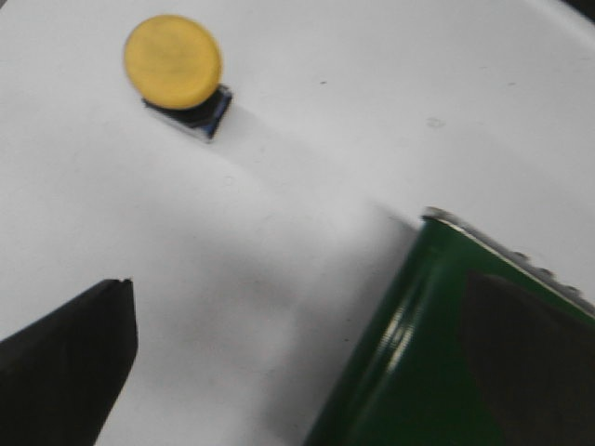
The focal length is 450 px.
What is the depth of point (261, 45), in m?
0.260
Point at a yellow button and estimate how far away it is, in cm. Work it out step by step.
Location: (172, 58)
Edge pixels: (125, 62), (220, 62)
Apparent span = 220 - 125 = 95 px
Real span: about 3.6 cm
Depth = focal length * real span / apparent span = 450 * 3.6 / 95 = 17.1 cm
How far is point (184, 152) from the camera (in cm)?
24.9
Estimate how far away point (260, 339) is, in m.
0.247
